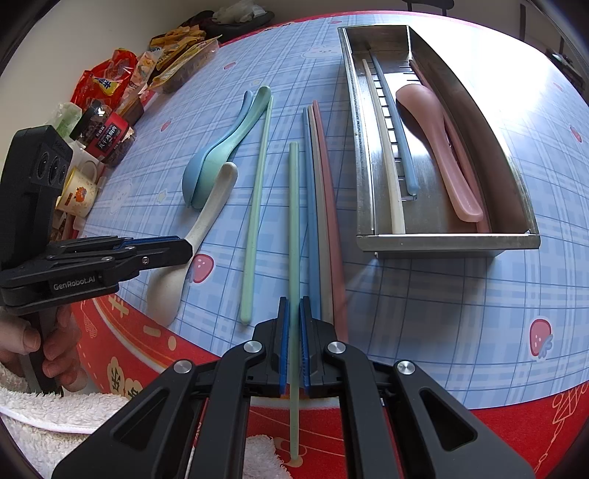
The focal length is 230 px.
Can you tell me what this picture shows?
Two black grippers, one of them hand-held, are at a table with a blue plaid cover, where pastel spoons and chopsticks lie beside a metal tray holding more utensils, with food packages in the background.
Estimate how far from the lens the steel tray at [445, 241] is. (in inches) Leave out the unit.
3.1
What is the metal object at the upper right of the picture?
It is a rectangular metal tray with utensils inside it.
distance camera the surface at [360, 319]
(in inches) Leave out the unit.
4.6
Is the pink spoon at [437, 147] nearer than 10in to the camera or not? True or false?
True.
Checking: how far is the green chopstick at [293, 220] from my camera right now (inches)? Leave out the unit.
5.9
